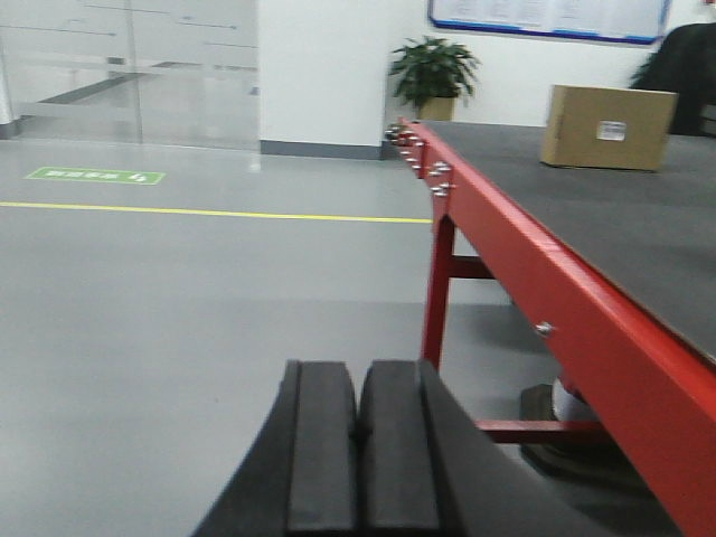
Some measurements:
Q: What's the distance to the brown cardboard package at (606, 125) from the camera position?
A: About 0.99 m.
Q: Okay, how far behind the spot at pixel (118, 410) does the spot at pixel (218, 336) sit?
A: That's about 0.37 m.
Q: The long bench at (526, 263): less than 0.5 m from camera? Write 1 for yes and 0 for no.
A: 0
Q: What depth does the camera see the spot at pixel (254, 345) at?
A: 1.78 m from the camera.
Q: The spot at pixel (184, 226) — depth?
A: Roughly 2.71 m.
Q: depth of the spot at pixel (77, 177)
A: I'd say 3.35 m.
